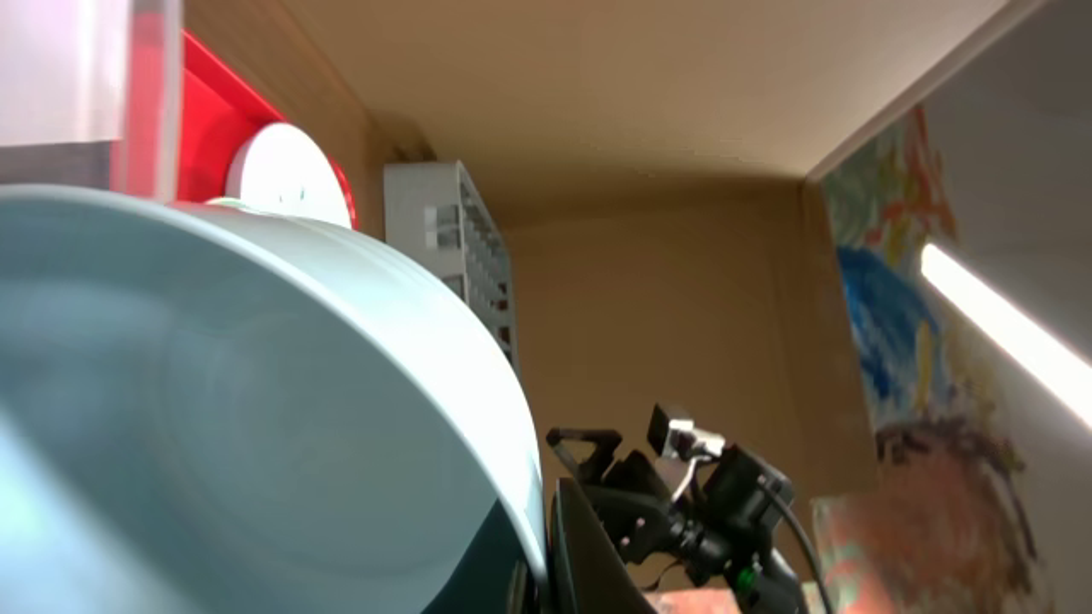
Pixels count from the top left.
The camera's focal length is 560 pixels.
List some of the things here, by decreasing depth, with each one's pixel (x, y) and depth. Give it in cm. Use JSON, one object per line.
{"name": "colorful painting", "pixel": [946, 529], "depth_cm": 279.4}
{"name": "fluorescent tube light", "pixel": [1062, 370], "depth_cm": 220.6}
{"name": "gray plastic crate", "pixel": [435, 215], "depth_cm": 70.9}
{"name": "white round lid", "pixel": [280, 171], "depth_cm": 44.0}
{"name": "red plastic container", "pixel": [220, 111], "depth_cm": 38.1}
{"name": "clear plastic box", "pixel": [91, 89], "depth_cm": 19.2}

